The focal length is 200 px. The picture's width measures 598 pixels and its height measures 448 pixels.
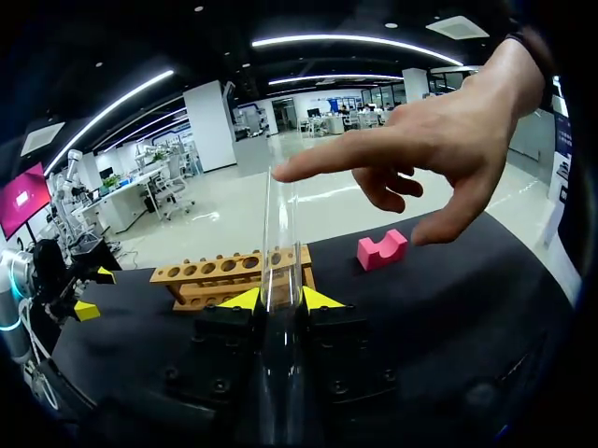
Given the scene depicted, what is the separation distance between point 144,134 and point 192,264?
23.151ft

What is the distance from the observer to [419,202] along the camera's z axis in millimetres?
1913

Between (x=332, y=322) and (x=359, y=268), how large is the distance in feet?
0.862

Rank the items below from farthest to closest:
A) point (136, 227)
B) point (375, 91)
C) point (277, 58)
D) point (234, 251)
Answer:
point (375, 91) > point (277, 58) > point (136, 227) > point (234, 251)

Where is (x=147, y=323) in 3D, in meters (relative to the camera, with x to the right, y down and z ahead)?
(-0.249, 0.190, 0.248)

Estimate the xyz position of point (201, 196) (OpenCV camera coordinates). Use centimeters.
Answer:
(-152.1, -37.2, 328.8)

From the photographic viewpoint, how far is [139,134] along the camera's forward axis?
480.2cm

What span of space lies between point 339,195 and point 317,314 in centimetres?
245.0

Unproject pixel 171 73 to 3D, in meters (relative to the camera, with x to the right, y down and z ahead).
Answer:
(-2.194, -2.750, 2.518)

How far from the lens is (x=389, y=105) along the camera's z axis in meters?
5.221

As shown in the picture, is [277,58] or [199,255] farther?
[277,58]

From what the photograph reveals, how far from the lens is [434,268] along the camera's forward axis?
0.850 ft

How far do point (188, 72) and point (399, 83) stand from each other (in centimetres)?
624.5

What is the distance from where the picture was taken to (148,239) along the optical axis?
2264 mm

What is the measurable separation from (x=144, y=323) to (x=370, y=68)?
7246 mm

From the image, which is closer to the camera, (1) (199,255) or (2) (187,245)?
(1) (199,255)

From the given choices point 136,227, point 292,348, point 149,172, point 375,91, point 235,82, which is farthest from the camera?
point 375,91

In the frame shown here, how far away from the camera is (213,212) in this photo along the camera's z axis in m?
2.624

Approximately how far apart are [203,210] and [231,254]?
130.2 cm

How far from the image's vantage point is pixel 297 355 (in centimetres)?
7.5

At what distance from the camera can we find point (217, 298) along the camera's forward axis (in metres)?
0.282

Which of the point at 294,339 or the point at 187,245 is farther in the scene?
the point at 187,245

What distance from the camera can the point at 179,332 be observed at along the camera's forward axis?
0.773 ft
